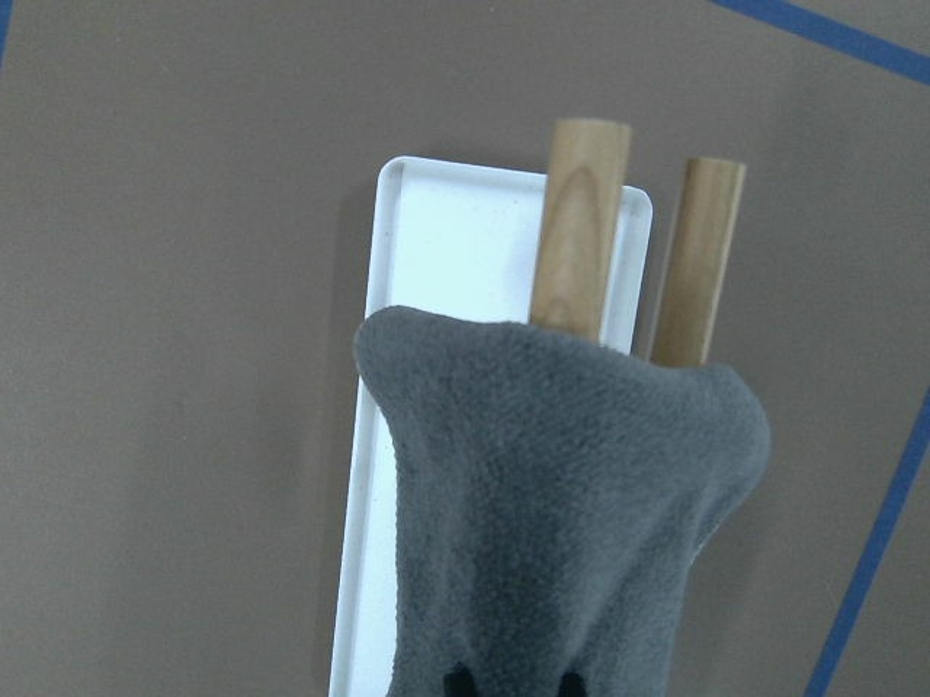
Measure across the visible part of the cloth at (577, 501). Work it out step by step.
Physical size: about 7.3 cm
Edge pixels: (397, 501), (740, 501)
Apparent size = 740 - 397 = 343 px
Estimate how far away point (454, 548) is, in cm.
12.8
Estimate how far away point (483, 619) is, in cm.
12.5
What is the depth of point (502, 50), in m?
0.253
